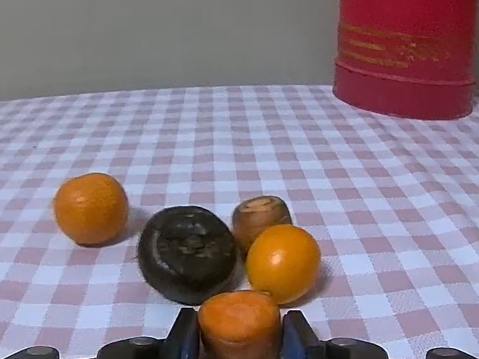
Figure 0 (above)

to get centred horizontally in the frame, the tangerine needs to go right.
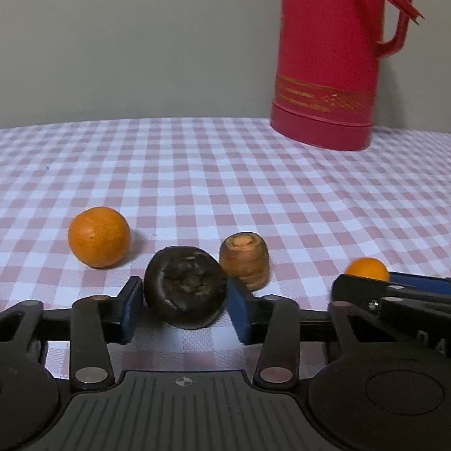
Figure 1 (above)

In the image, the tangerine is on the right.
